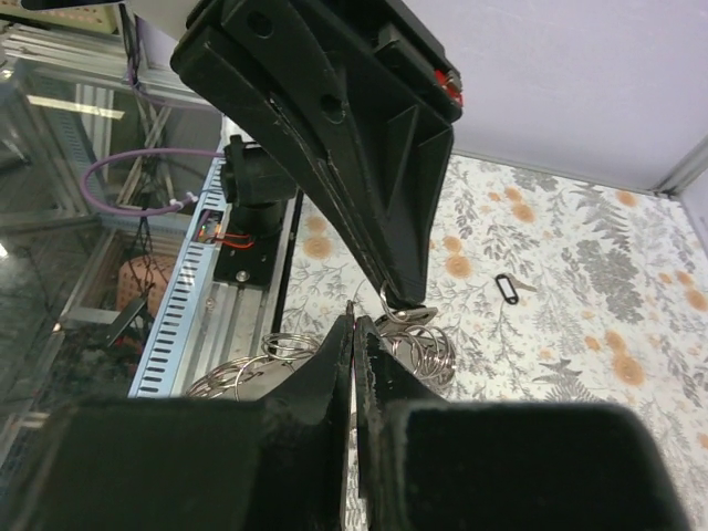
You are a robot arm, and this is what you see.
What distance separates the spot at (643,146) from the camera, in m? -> 0.803 m, roughly.
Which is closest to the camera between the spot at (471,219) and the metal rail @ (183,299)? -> The metal rail @ (183,299) is in front.
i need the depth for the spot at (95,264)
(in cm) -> About 51.0 cm.
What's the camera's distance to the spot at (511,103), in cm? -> Its depth is about 74.9 cm.
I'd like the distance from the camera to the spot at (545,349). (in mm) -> Looks like 571 mm.
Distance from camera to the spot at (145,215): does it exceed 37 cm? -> yes
